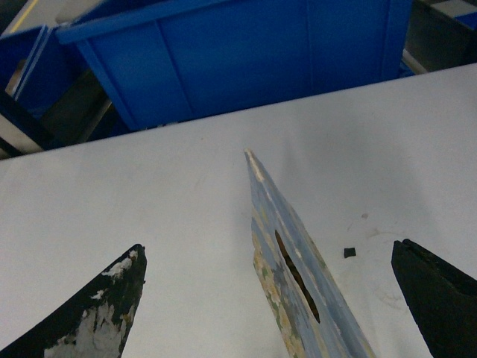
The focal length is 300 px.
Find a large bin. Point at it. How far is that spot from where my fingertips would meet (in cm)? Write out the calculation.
Where the fingertips would meet: at (272, 254), depth ≈ 10.0 cm
Large bin: at (173, 60), depth ≈ 41.6 cm
Ahead = object depth - fingertip depth = 41.6 - 10.0 = 31.6 cm
Right of the fingertips ≈ -11.0 cm
Down from the fingertips ≈ -19.9 cm
Total distance = sqrt(ahead^2 + right^2 + down^2) = sqrt(31.6^2 + (-11.0)^2 + (-19.9)^2) = 38.9 cm
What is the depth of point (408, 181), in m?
0.299
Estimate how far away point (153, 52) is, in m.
0.408
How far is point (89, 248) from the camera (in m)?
0.337
